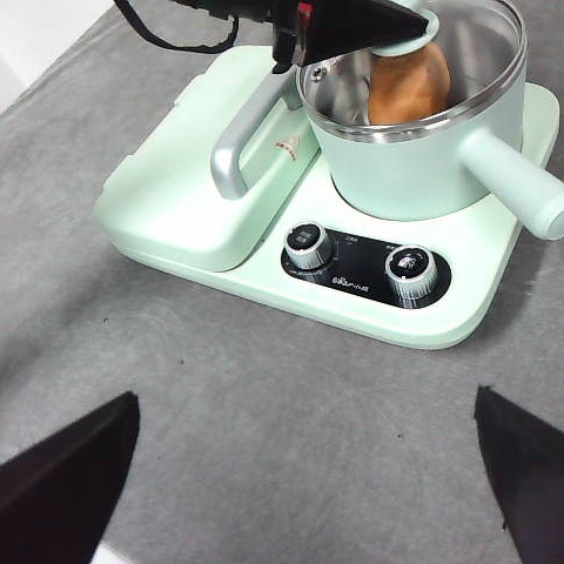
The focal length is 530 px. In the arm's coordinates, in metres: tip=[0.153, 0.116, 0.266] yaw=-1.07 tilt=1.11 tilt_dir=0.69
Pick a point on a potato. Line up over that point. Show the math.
Potato: at (408, 84)
Spot straight below the gripper: below the image
Gap right in the image ≈ 0.036 m
Gap up in the image ≈ 0.281 m
Image right, in the arm's axes = (cos(yaw), sin(yaw)) = (cos(-1.07), sin(-1.07)) = (0.480, -0.877)
Image up, in the arm's axes = (-sin(yaw), cos(yaw)) = (0.877, 0.480)
Move = gap right * image right + gap up * image up = 0.036 * (0.480, -0.877) + 0.281 * (0.877, 0.480) = (0.264, 0.103) m
New position = tip + move = (0.153, 0.116) + (0.264, 0.103) = (0.417, 0.219) m
Distance to move = sqrt(0.264^2 + 0.103^2) = 0.283 m
Lined up already (within 0.02 m)? 0.283 >= 0.02, so no
